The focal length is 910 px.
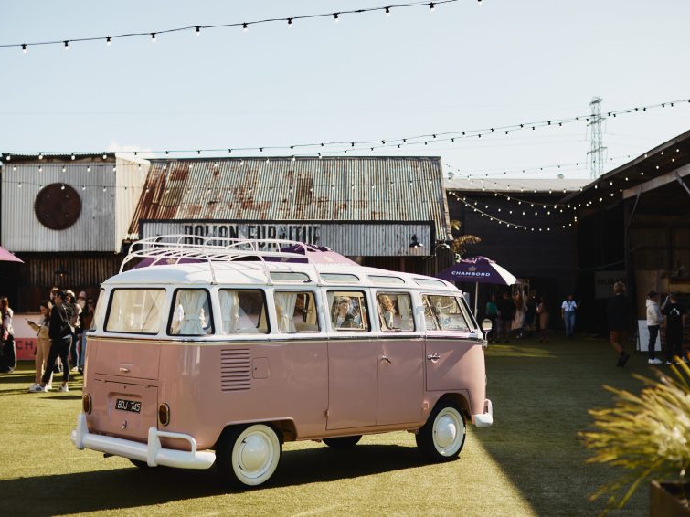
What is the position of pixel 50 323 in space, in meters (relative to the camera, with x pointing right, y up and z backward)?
(-5.42, -1.20, -16.77)

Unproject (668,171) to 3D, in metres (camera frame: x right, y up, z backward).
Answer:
(10.20, 2.75, -28.52)

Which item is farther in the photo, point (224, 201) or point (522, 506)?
point (224, 201)

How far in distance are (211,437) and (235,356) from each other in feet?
2.47

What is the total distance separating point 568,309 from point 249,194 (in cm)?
1355

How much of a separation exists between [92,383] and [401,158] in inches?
1118

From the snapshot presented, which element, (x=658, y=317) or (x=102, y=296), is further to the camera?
(x=658, y=317)

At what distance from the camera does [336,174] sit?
35379 millimetres

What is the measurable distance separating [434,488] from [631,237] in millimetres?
29397

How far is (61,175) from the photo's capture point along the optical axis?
1263 inches

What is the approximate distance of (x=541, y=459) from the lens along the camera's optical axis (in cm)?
990

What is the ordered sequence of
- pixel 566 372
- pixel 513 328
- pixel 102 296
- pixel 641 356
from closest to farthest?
1. pixel 102 296
2. pixel 566 372
3. pixel 641 356
4. pixel 513 328

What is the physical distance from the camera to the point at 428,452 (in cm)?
991

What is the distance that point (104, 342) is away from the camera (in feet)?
28.7

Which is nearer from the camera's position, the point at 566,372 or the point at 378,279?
the point at 378,279

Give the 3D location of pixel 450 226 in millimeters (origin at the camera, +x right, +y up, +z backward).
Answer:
(3950, 1219, -34061)

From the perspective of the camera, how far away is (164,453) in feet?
25.8

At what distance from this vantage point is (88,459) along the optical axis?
995 centimetres

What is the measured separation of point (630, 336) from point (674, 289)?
3.70m

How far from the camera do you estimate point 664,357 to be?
77.2ft

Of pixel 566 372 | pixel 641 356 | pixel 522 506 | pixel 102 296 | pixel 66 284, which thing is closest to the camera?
pixel 522 506

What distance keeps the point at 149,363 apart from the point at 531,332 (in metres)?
30.0

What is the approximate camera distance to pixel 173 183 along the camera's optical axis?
3531 cm
